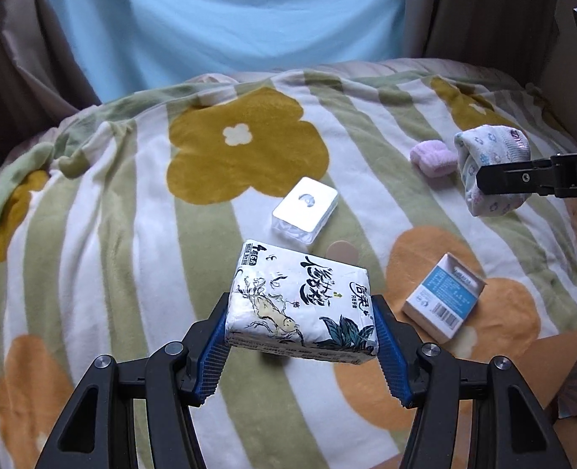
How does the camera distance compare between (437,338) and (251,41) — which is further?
(251,41)

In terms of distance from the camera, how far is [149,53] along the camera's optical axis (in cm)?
61.6

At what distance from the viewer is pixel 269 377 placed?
0.24m

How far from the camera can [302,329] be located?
92 millimetres

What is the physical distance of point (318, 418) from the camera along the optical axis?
21.0 cm

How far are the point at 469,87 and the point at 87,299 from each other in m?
0.92

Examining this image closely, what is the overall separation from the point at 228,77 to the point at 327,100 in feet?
0.81

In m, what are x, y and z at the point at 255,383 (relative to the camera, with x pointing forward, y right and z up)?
(0.232, -0.035, -0.150)

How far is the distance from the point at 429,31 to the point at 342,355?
0.96m

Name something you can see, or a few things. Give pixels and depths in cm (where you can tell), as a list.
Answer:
- tissue pack [301, 308]: 9.7 cm
- blue-and-white carton [445, 302]: 23.6 cm
- blanket [92, 237]: 28.3 cm
- clear plastic case [305, 215]
- round beige lid [341, 251]: 26.6 cm

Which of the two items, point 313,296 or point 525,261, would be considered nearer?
point 313,296

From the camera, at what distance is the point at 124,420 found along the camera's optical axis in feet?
0.18

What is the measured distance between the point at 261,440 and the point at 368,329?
206mm

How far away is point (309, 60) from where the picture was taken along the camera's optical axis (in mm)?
729

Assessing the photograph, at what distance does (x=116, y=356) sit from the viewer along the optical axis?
223 mm

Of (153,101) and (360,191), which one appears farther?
(153,101)

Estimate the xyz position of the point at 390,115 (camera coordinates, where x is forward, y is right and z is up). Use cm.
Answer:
(43.6, 19.2, 23.0)

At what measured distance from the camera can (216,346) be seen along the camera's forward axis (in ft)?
0.28
